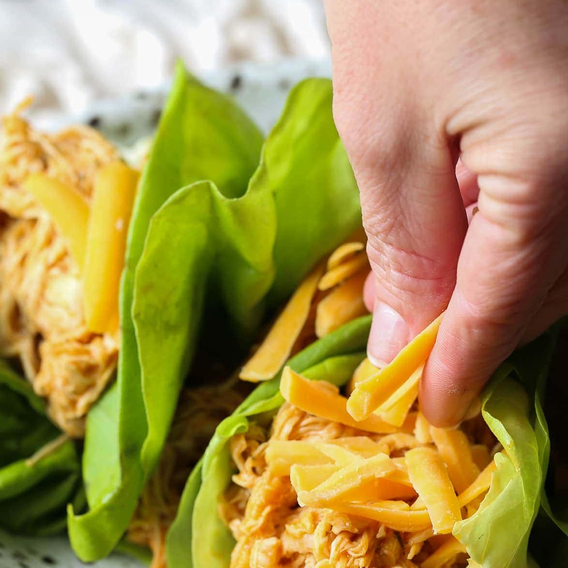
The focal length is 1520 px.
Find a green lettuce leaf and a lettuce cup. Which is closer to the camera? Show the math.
Green lettuce leaf: at (127, 405), depth ≈ 36.7 cm
Lettuce cup: at (359, 522), depth ≈ 32.7 cm
Compare the depths: 32.7 < 36.7
Answer: lettuce cup
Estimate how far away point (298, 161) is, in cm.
37.6
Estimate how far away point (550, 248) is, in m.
0.27
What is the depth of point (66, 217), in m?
0.39
